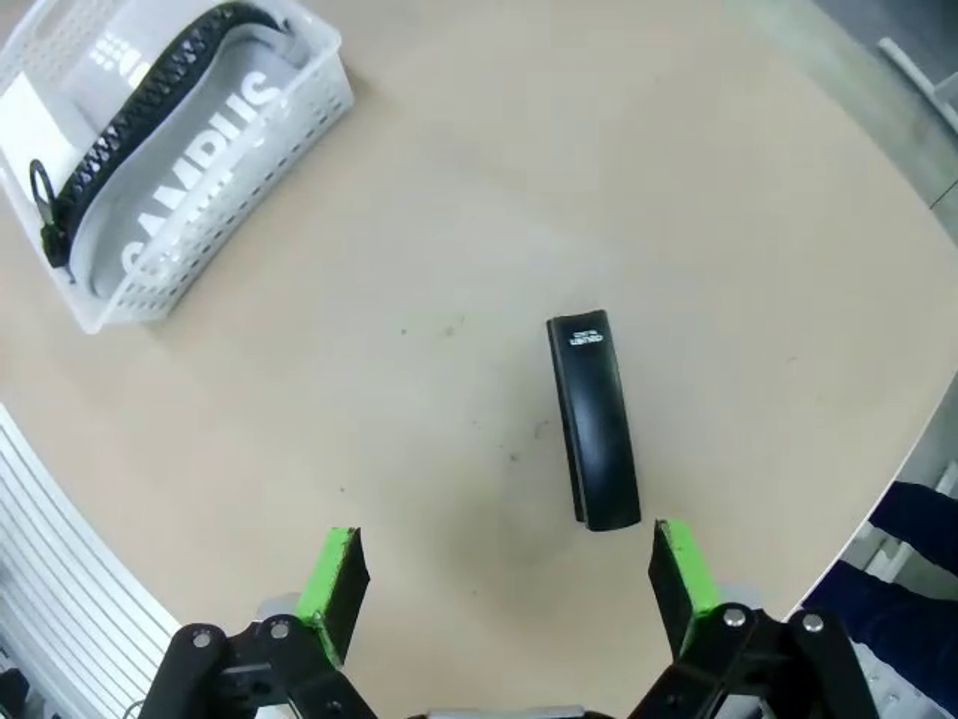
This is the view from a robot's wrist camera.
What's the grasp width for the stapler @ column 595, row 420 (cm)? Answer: 3.2
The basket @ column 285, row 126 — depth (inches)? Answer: 10.8
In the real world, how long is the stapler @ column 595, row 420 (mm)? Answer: 111
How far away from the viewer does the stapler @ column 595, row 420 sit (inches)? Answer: 10.4
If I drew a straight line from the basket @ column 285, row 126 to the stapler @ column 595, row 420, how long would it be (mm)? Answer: 234
